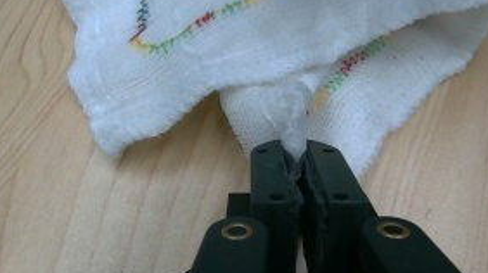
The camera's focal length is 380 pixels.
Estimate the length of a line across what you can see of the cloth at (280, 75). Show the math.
Physical span ≈ 13.2 cm
Edges: (70, 75), (449, 75)
Apparent span = 449 - 70 = 379 px
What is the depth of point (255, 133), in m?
0.107
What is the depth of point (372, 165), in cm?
11.8
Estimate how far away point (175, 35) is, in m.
0.120
